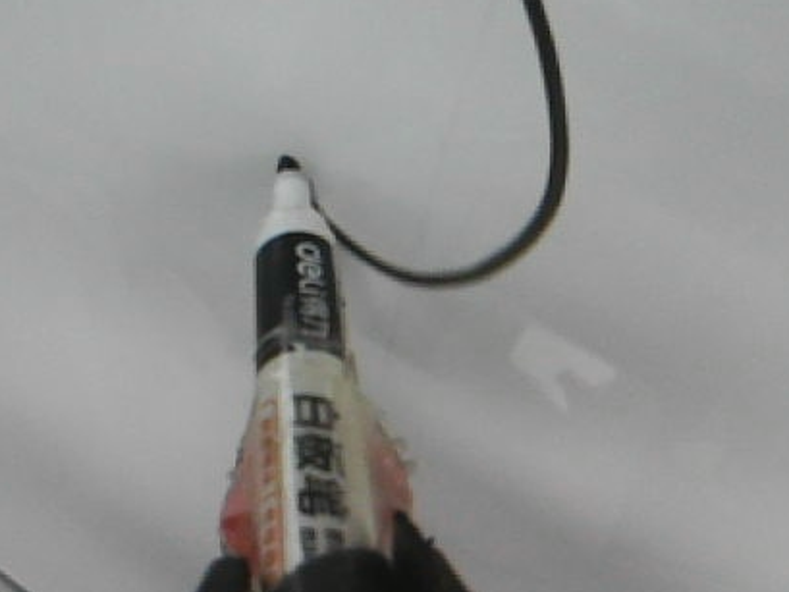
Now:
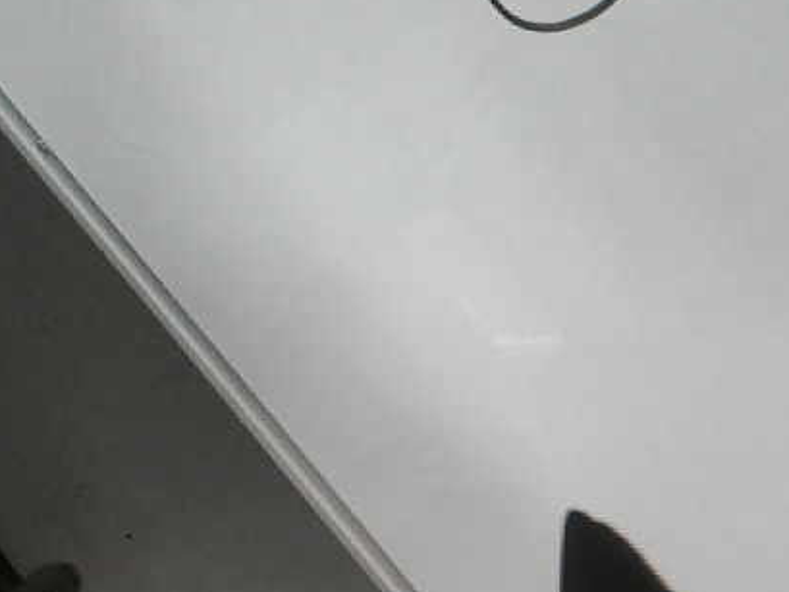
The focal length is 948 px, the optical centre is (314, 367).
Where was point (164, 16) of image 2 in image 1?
out of view
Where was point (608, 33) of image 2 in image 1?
[541, 271]
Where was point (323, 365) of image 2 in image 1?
out of view
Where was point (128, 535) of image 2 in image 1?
out of view
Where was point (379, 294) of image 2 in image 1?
out of view
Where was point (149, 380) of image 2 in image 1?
hidden
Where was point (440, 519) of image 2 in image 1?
out of view
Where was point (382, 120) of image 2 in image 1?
hidden
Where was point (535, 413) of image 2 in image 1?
out of view
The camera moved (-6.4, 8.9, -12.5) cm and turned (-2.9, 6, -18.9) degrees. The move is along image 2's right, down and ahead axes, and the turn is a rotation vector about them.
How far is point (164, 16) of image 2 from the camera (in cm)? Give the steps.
Match in image 1: out of view, so can't triangulate
Estimated depth ≈ 40.1 cm
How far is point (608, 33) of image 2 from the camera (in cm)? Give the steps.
Match in image 1: (541, 271)
Lens distortion: small
With the camera's turn undone = (541, 271) rotated by (2.9, -6, 18.9) degrees = (467, 287)
Shift in y = 287 − 33 = 254 px
Pixels from centre = 287 − 367 = -80 px
Depth = (focal length × move down − pixels from centre × move ahead) / shift = (948 × 8.9 − (-80) × (-12.5)) / 254 = (8437.2 − 1000) / 254 = 7437.2 / 254 = 29.3 cm
